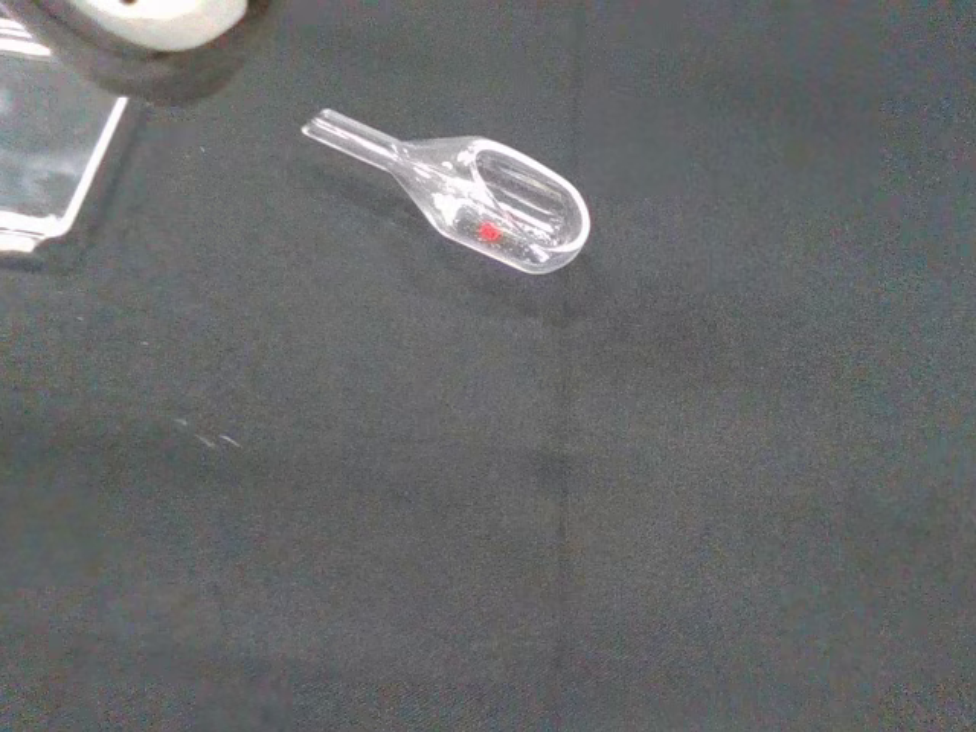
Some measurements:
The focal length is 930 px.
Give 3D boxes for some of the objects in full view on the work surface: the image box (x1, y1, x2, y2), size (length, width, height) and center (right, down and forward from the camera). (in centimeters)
1. clear plastic scoop: [302, 110, 590, 274]; [10.4, 2.8, 2.7]; [-1.5, -6.4, 32.3] cm

